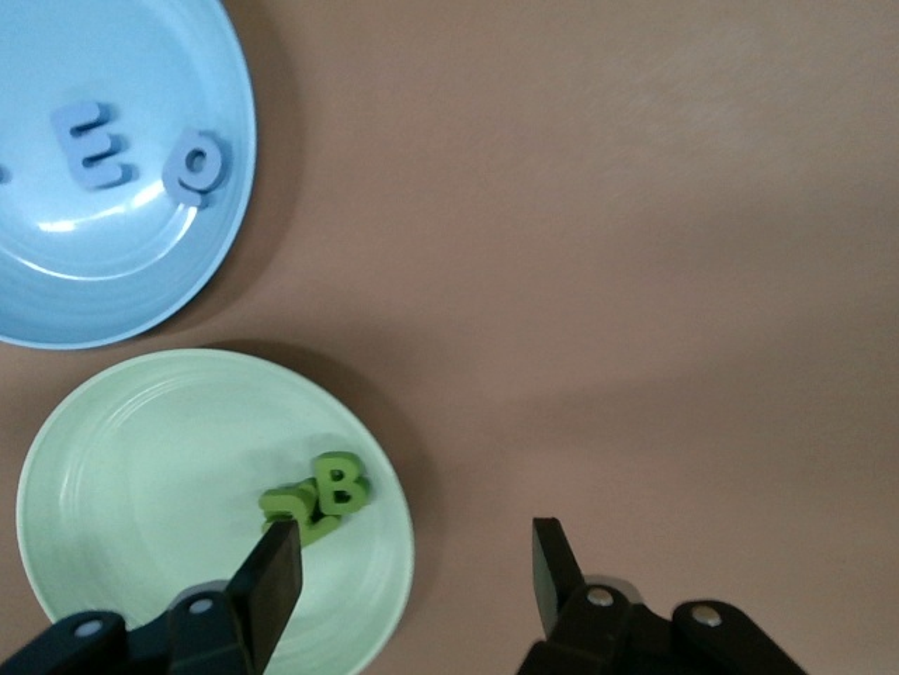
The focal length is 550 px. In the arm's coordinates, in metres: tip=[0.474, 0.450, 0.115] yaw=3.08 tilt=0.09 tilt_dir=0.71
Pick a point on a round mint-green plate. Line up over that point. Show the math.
Round mint-green plate: at (148, 470)
Spot straight below the gripper: (443, 416)
Gap right in the picture ≈ -0.156 m
Gap up in the picture ≈ -0.029 m
Picture right, in the arm's axes = (cos(yaw), sin(yaw)) = (cos(3.08), sin(3.08)) = (-0.998, 0.062)
Picture up, in the arm's axes = (-sin(yaw), cos(yaw)) = (-0.062, -0.998)
Move = gap right * picture right + gap up * picture up = -0.156 * (-0.998, 0.062) + (-0.029) * (-0.062, -0.998) = (0.157, 0.019) m
New position = tip + move = (0.474, 0.450) + (0.157, 0.019) = (0.631, 0.469) m
Distance to move = sqrt(0.157^2 + 0.019^2) = 0.158 m
Already lined up (within 0.02 m)? 0.158 >= 0.02, so no
